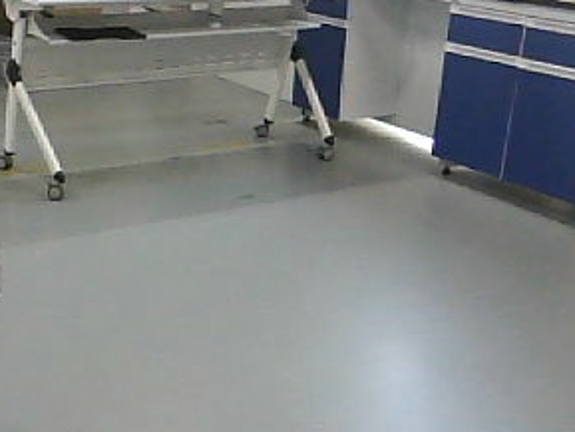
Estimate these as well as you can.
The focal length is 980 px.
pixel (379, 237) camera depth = 342.3 centimetres.
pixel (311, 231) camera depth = 344.1 centimetres.
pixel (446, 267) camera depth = 320.4 centimetres.
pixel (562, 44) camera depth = 359.6 centimetres.
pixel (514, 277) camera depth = 315.2 centimetres.
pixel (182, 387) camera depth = 230.9 centimetres.
